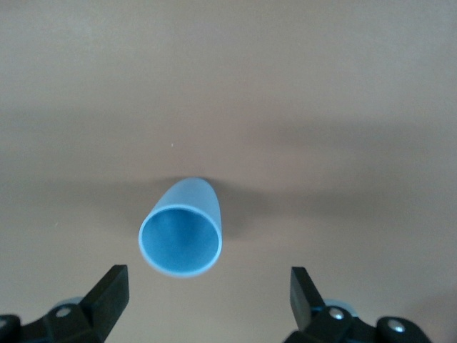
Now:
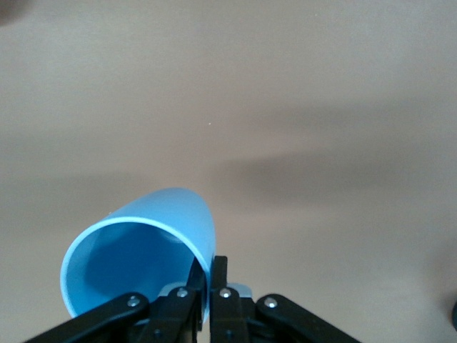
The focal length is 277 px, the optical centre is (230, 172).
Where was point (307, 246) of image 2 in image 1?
[266, 289]
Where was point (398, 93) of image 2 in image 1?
[381, 140]
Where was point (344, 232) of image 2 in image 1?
hidden
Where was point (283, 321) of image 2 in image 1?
on the gripper
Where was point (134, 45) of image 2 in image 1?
[97, 50]
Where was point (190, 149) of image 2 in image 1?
[148, 170]
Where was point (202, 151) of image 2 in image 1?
[161, 173]
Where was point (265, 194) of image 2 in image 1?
[225, 229]
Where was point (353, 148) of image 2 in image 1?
[327, 193]
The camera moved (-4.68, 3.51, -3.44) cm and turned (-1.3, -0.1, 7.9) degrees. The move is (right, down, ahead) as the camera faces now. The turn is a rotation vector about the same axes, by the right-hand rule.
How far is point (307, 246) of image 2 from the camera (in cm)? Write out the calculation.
In image 1: (266, 289)
Lens distortion: small
Corrected for the turn = (266, 289) rotated by (1.3, 0.1, -7.9) degrees = (281, 276)
Shift in y = 276 - 246 = 30 px
Pixels from centre = 276 - 172 = 104 px
Depth = (focal length * move down - pixels from centre * move ahead) / shift = (277 * 3.51 - 104 * (-3.44)) / 30 = (972.27 - (-357.76)) / 30 = 1330.03 / 30 = 44.3 cm
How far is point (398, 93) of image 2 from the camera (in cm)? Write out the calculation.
In image 1: (381, 140)
Lens distortion: small
Corrected for the turn = (381, 140) rotated by (1.3, 0.1, -7.9) degrees = (376, 113)
Shift in x = 376 - 398 = -22 px
Pixels from centre = 376 - 230 = 146 px
Depth = (focal length * move right - pixels from centre * move ahead) / shift = (277 * (-4.68) - 146 * (-3.44)) / (-22) = (-1296.36 - (-502.24)) / (-22) = -794.12 / (-22) = 36.1 cm
